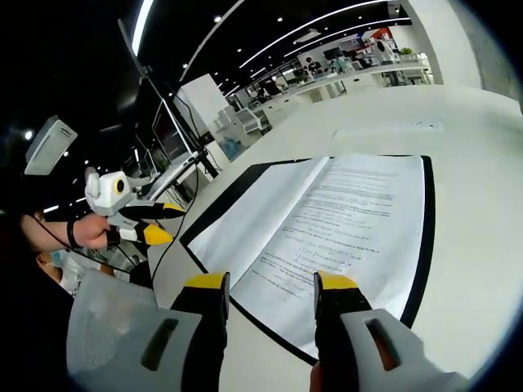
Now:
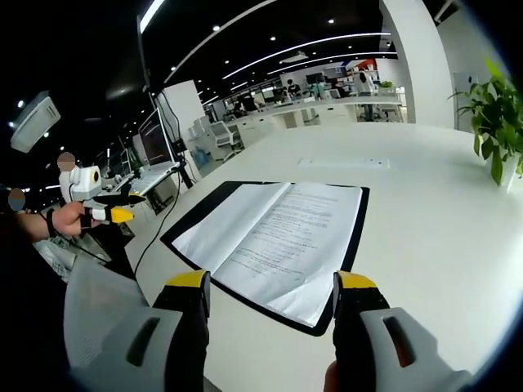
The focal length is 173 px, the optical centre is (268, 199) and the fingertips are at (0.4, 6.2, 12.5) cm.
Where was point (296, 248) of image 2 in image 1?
[347, 253]
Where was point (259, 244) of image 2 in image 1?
[292, 248]
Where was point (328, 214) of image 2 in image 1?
[387, 196]
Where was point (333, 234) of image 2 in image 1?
[400, 227]
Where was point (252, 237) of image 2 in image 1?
[283, 236]
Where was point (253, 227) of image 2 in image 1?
[284, 221]
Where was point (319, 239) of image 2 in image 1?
[381, 236]
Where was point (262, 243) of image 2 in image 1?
[297, 246]
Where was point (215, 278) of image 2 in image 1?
[233, 296]
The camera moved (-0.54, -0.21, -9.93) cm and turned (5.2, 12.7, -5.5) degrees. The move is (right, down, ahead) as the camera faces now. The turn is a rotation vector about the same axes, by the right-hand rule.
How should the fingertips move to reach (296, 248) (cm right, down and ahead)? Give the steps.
In image 1: (347, 253)
Lens distortion: too large to triangulate
Estimated depth ≈ 26.4 cm
Right of the camera ≈ 4.4 cm
Down from the camera ≈ 7.8 cm
Offset = (right, down, depth) - fingertips = (4.4, 7.8, 26.4) - (0.4, 6.2, 12.5) = (4.0, 1.6, 13.9) cm
Between the fingers? no
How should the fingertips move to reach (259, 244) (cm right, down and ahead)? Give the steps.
In image 1: (292, 248)
Lens distortion: small
With the camera's turn undone = (292, 248) rotated by (-5.2, -12.7, 5.5) degrees = (248, 266)
Parallax in y = 266 - 244 = 22 px
Pixels from centre = 266 - 199 = 67 px
Depth = (focal length · move down - pixels from centre · move ahead) / parallax = (173 · (-0.21) - 67 · (-9.93)) / 22 = (-36.33 - (-665.31)) / 22 = 628.98 / 22 = 28.6 cm
Right of the camera ≈ -1.5 cm
Down from the camera ≈ 7.6 cm
Offset = (right, down, depth) - fingertips = (-1.5, 7.6, 28.6) - (0.4, 6.2, 12.5) = (-1.9, 1.4, 16.1) cm
Between the fingers? no
